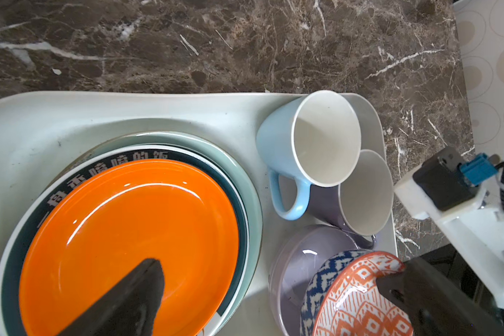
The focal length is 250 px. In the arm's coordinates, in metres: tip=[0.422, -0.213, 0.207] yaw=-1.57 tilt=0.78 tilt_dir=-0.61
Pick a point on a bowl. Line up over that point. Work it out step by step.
Bowl: at (349, 318)
Where the gripper would land: (197, 216)
Error right in the picture ≈ 0.117 m
Error up in the picture ≈ -0.080 m
Picture right, in the arm's axes = (cos(yaw), sin(yaw)) = (cos(-1.57), sin(-1.57)) = (0.001, -1.000)
Picture up, in the arm's axes = (-sin(yaw), cos(yaw)) = (1.000, 0.001)
Move = error right × picture right + error up × picture up = 0.117 × (0.001, -1.000) + (-0.080) × (1.000, 0.001) = (-0.080, -0.117) m
Goal = tip + move = (0.422, -0.213) + (-0.080, -0.117) = (0.342, -0.330) m
Length of the move = √((-0.080)² + (-0.117)²) = 0.142 m
Already lined up (within 0.02 m)? 0.142 ≥ 0.02, so no
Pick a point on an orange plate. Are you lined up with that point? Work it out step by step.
Orange plate: at (152, 207)
Where the gripper would land: (197, 216)
Error right in the picture ≈ -0.036 m
Error up in the picture ≈ 0.009 m
Picture right, in the arm's axes = (cos(yaw), sin(yaw)) = (cos(-1.57), sin(-1.57)) = (0.001, -1.000)
Picture up, in the arm's axes = (-sin(yaw), cos(yaw)) = (1.000, 0.001)
Move = error right × picture right + error up × picture up = -0.036 × (0.001, -1.000) + 0.009 × (1.000, 0.001) = (0.009, 0.036) m
Goal = tip + move = (0.422, -0.213) + (0.009, 0.036) = (0.431, -0.177) m
Length of the move = √(0.009² + 0.036²) = 0.037 m
Lined up (within 0.02 m)? 0.037 ≥ 0.02, so no
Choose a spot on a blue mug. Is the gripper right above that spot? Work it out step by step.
Blue mug: at (327, 125)
Where the gripper would land: (197, 216)
Error right in the picture ≈ 0.124 m
Error up in the picture ≈ 0.083 m
Picture right, in the arm's axes = (cos(yaw), sin(yaw)) = (cos(-1.57), sin(-1.57)) = (0.001, -1.000)
Picture up, in the arm's axes = (-sin(yaw), cos(yaw)) = (1.000, 0.001)
Move = error right × picture right + error up × picture up = 0.124 × (0.001, -1.000) + 0.083 × (1.000, 0.001) = (0.083, -0.124) m
Goal = tip + move = (0.422, -0.213) + (0.083, -0.124) = (0.505, -0.337) m
Length of the move = √(0.083² + (-0.124)²) = 0.149 m
Lined up (within 0.02 m)? 0.149 ≥ 0.02, so no
